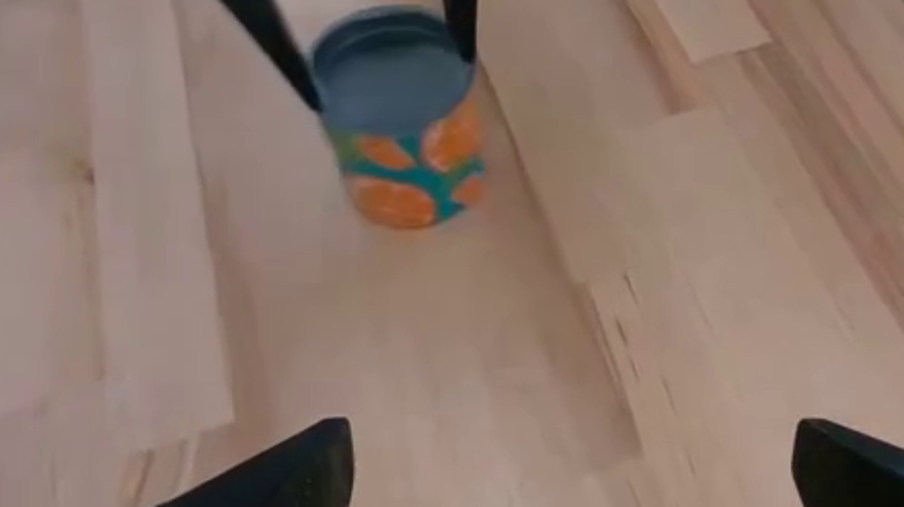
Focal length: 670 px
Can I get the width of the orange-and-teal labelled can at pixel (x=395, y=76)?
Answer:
Roughly 2.2 inches
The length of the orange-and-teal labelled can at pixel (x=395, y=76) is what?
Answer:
Roughly 3.3 inches
